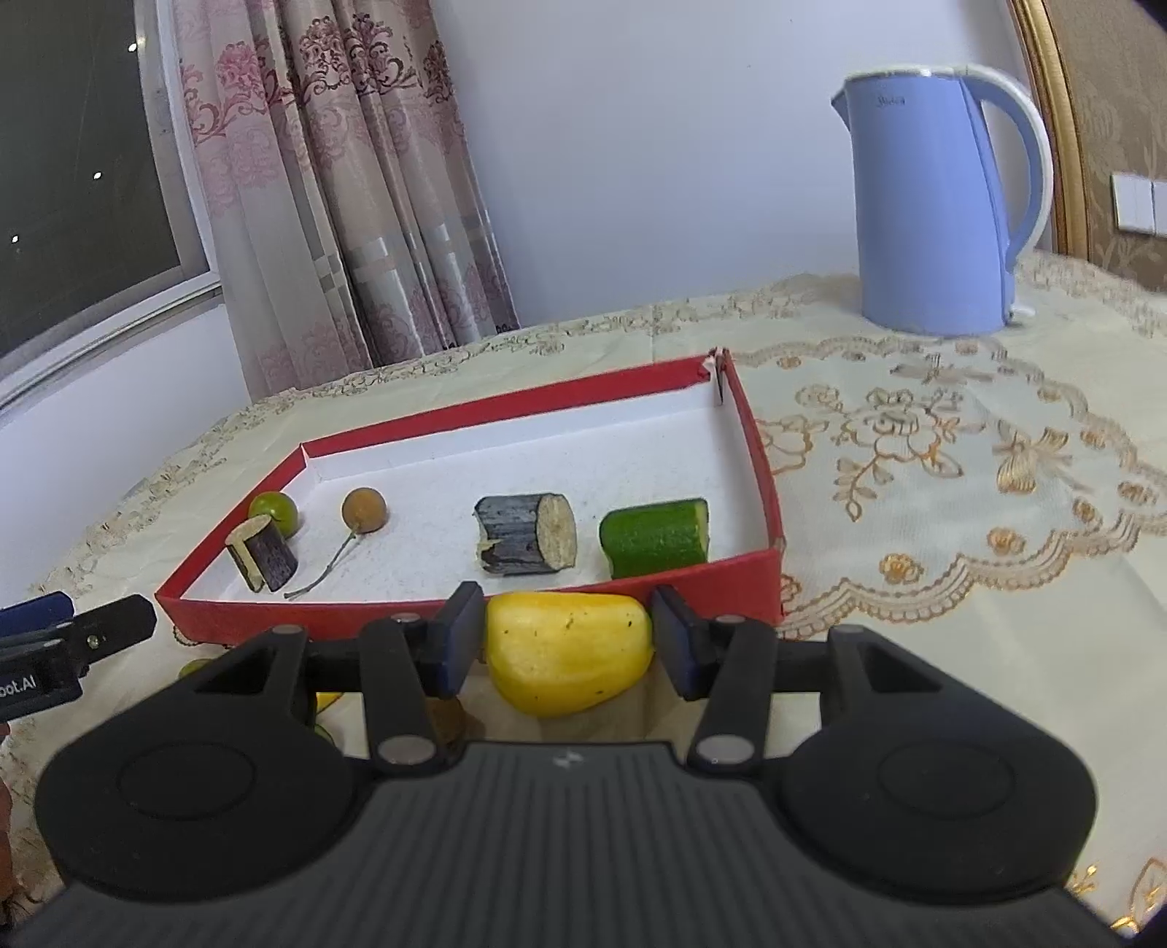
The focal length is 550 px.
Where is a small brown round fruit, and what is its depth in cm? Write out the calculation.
Location: (362, 511)
Endpoints: (356, 488), (371, 532)
Apparent size = sqrt((371 - 356)^2 + (532 - 488)^2) = 46 px
Real size: about 2.6 cm
Depth = focal length * real size / apparent size = 550 * 2.6 / 46 = 31.1 cm
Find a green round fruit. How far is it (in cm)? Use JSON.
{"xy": [285, 504], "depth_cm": 31.8}
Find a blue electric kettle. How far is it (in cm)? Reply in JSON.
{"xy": [938, 245], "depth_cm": 33.6}
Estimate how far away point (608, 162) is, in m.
1.059
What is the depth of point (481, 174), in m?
1.235
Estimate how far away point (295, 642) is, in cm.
8.2
